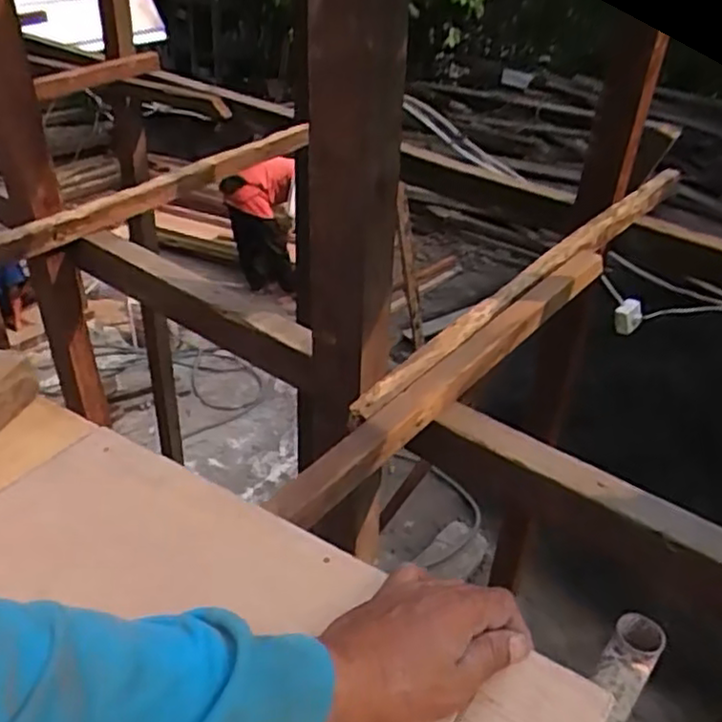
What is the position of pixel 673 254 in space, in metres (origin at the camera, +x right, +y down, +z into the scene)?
(0.636, -0.216, 1.434)

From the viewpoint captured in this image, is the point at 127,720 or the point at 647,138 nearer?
the point at 127,720

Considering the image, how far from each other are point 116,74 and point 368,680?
5.990ft

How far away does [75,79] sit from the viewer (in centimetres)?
178.3

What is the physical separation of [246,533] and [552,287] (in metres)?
0.686

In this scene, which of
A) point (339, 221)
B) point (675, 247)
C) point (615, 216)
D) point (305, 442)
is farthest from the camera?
point (675, 247)

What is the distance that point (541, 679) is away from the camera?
41.2 centimetres

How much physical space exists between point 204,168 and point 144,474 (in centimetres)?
91.3

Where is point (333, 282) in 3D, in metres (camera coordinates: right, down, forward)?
(-0.030, -0.087, 0.779)

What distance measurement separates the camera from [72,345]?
1.210 metres

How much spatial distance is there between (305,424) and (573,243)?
53.1 cm

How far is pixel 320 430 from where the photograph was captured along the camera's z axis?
0.959 metres

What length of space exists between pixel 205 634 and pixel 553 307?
2.613ft

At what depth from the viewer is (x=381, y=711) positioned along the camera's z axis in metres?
0.375

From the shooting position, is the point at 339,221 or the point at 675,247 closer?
the point at 339,221

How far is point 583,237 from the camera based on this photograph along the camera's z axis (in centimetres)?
115.5

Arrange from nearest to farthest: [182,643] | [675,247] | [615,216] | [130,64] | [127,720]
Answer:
[127,720]
[182,643]
[615,216]
[675,247]
[130,64]

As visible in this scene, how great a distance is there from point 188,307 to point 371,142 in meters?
0.463

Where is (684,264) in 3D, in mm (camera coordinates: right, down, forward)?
(672, -201, 1465)

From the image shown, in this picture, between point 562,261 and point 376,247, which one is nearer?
point 376,247

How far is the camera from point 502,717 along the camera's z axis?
0.394 metres

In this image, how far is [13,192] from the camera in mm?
1308

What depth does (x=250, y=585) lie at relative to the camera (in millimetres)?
503
